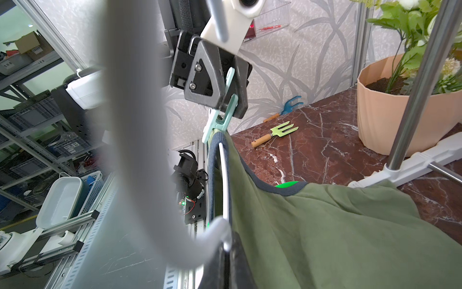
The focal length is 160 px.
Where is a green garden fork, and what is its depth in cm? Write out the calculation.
Location: (278, 130)
Edge pixels: (251, 143), (294, 125)
Span in the image = sqrt((294 - 251)^2 + (143 - 125)^2) = 47 px
Actual span: about 18.9 cm
Distance = focal length * actual span / span in the image = 160 * 18.9 / 47 = 64.3 cm
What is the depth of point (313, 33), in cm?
61.9
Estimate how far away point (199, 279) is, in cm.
38.8
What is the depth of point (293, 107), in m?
0.772
